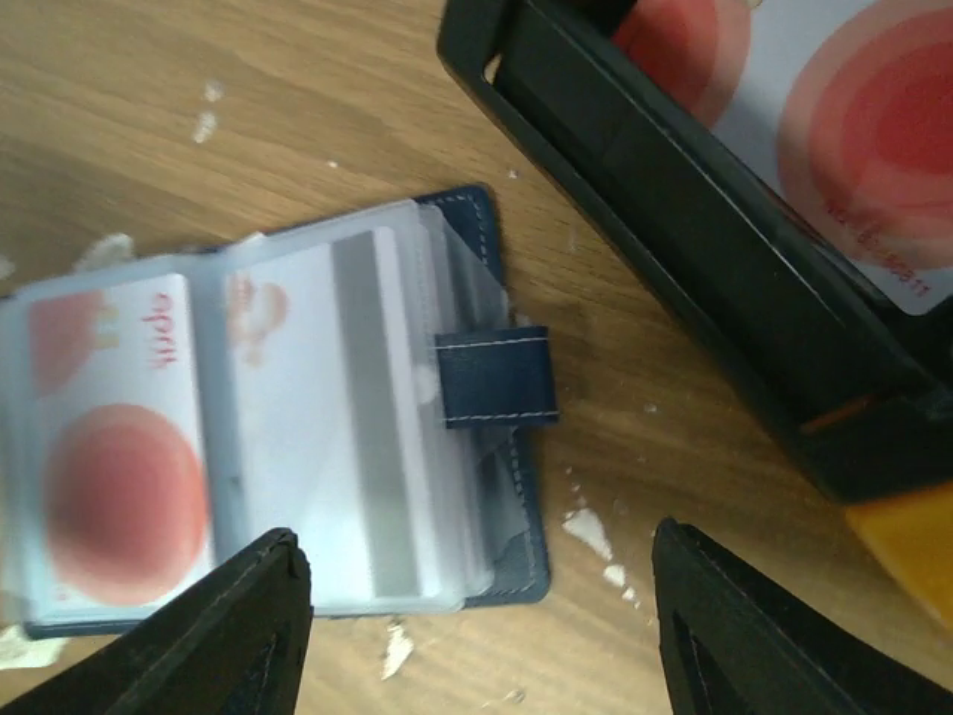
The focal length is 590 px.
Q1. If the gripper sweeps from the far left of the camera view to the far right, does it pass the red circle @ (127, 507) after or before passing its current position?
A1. Before

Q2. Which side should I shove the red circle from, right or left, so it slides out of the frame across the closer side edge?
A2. Right

